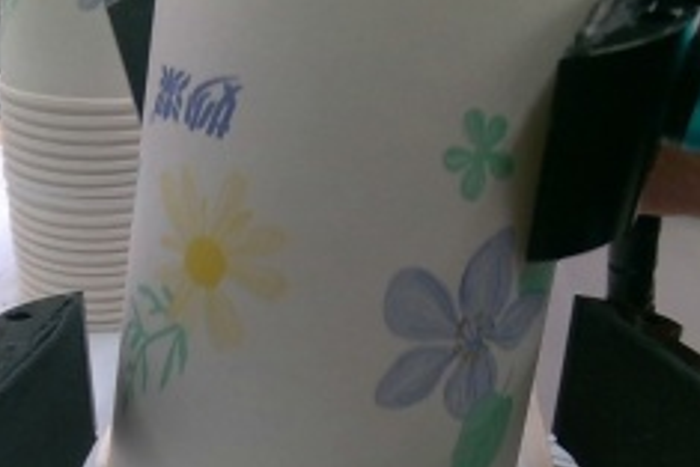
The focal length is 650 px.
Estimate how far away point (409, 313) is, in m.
0.064
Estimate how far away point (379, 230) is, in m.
0.063
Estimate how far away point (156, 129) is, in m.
0.071
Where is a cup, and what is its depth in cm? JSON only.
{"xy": [323, 269], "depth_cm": 6.3}
